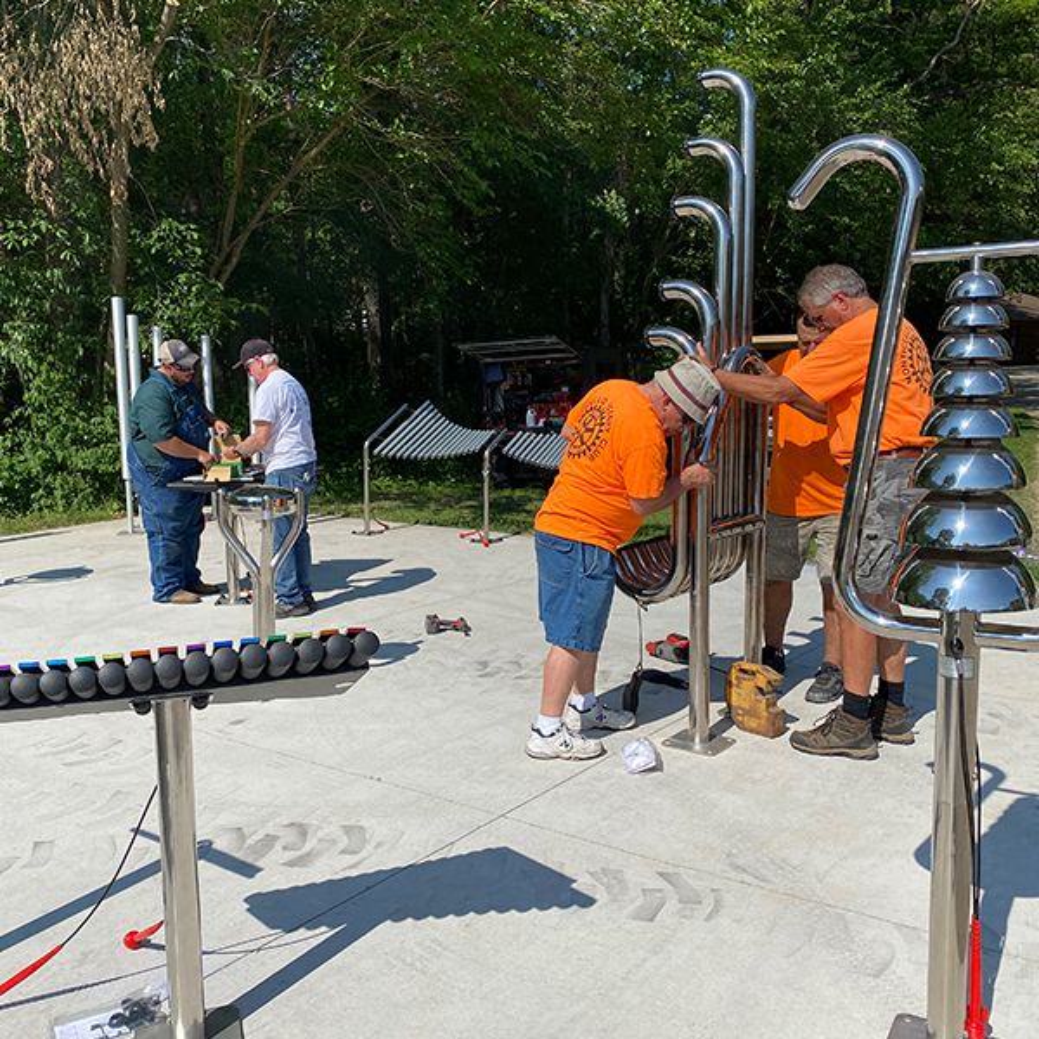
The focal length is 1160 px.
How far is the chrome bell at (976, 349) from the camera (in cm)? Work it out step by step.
Opposite edges: (935, 350), (1010, 350)
Actual span ≈ 14.5 cm
Apparent span = 1010 - 935 = 75 px
Depth = focal length · actual span / apparent span = 1160 · 14.5 / 75 = 224.3 cm
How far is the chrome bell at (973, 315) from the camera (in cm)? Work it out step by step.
Opposite edges: (941, 319), (1008, 317)
Actual span ≈ 13.2 cm
Apparent span = √((1008 - 941)² + (319 - 317)²) = 67 px
Depth = focal length · actual span / apparent span = 1160 · 13.2 / 67 = 228.5 cm
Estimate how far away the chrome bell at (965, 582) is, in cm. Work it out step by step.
Opposite edges: (895, 582), (1036, 584)
Actual span ≈ 26.5 cm
Apparent span = √((1036 - 895)² + (584 - 582)²) = 141 px
Depth = focal length · actual span / apparent span = 1160 · 26.5 / 141 = 218.0 cm
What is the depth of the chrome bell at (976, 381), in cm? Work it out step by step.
Opposite edges: (933, 383), (1010, 384)
Actual span ≈ 14.7 cm
Apparent span = √((1010 - 933)² + (384 - 383)²) = 77 px
Depth = focal length · actual span / apparent span = 1160 · 14.7 / 77 = 221.5 cm
